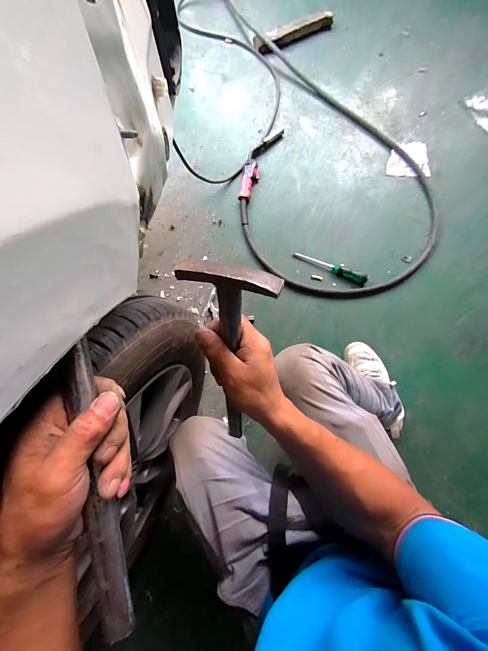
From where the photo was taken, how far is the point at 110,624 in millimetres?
194

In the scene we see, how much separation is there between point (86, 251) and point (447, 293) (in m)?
1.03

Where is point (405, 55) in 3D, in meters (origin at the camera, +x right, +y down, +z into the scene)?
(0.747, -1.246, 1.252)

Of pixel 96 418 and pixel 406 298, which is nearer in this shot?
pixel 96 418

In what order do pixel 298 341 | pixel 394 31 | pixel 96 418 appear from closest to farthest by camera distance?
pixel 96 418 → pixel 298 341 → pixel 394 31

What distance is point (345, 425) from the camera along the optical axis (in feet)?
1.34

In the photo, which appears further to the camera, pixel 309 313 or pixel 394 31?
pixel 394 31

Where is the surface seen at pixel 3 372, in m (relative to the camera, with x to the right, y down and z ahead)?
(-0.129, 0.025, 0.140)

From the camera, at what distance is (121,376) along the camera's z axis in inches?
11.62

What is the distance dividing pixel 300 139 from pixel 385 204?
17.17 inches

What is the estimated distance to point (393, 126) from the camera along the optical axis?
3.660 feet

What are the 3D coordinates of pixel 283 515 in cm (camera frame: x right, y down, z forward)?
(6.6, 32.0, 43.9)

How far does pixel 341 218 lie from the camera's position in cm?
97.3

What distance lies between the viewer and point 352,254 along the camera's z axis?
0.94 m

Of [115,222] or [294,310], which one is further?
[294,310]

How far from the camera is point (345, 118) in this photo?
1118 mm

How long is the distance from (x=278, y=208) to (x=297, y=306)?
0.39 metres

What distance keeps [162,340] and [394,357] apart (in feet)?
2.50

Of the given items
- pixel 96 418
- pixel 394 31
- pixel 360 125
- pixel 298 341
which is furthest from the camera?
pixel 394 31

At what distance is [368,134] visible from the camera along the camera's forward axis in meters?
1.09

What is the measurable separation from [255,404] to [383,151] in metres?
1.23

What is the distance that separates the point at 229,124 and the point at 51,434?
1313 millimetres

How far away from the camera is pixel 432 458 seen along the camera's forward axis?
0.77m
